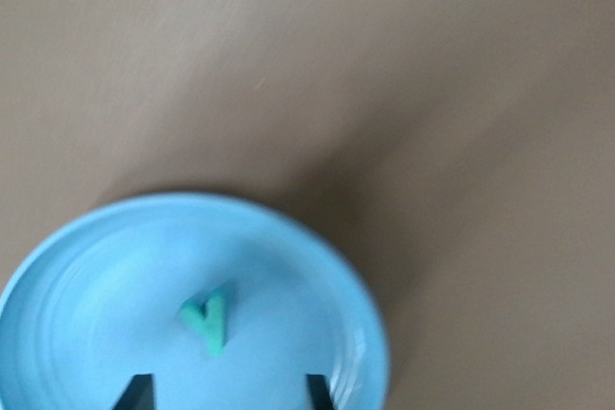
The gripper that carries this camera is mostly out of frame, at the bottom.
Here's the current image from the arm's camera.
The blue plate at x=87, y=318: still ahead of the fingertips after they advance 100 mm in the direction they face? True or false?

False.

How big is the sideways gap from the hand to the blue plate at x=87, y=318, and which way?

Left by 77 mm.

